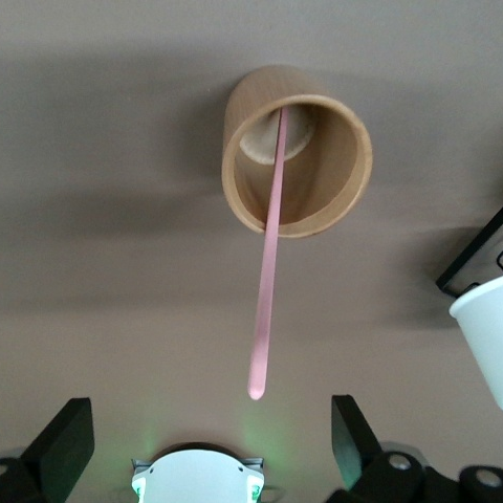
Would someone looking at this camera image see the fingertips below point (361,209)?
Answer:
Yes.
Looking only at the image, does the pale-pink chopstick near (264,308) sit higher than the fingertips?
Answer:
Yes.
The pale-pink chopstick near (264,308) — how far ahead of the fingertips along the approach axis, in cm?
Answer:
5.4 cm along the approach axis.
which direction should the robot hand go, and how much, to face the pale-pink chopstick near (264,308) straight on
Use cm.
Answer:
Move 2.4 cm right and 2.4 cm up.
